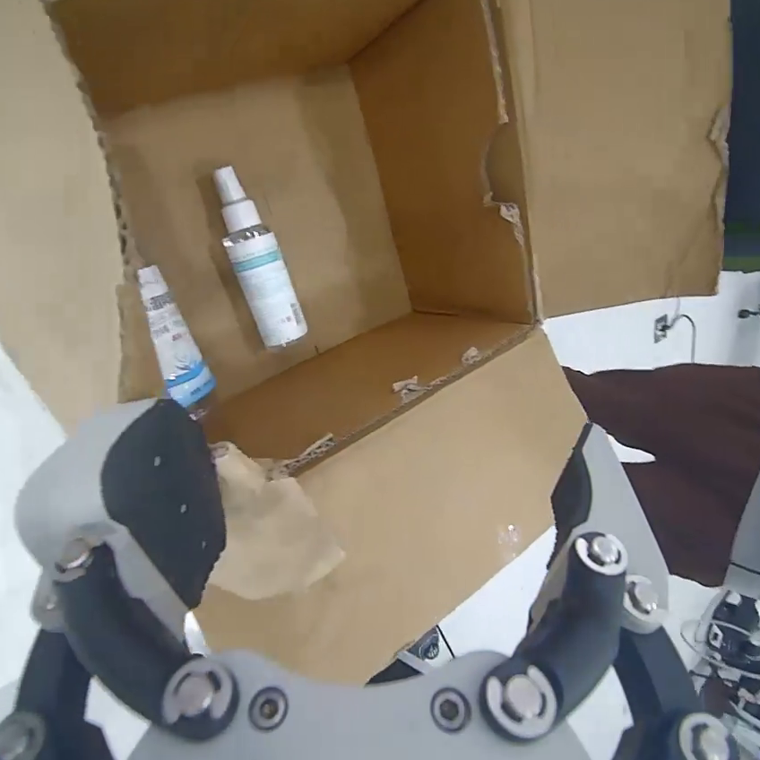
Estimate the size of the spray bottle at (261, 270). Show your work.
Physical size ≈ 13.4 cm
Opposite edges: (219, 169), (291, 342)
Apparent size = √((291 - 219)² + (342 - 169)²) = 187 px
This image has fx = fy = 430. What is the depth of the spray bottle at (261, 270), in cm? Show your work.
Distance from the camera = focal length × physical size / apparent size = 430 × 13.4 / 187 = 30.8 cm
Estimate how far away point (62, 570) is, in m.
0.073
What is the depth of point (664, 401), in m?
0.770
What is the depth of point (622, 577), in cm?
7.5
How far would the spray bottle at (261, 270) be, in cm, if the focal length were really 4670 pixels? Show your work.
Distance from the camera = focal length × physical size / apparent size = 4670 × 13.4 / 187 = 334.6 cm
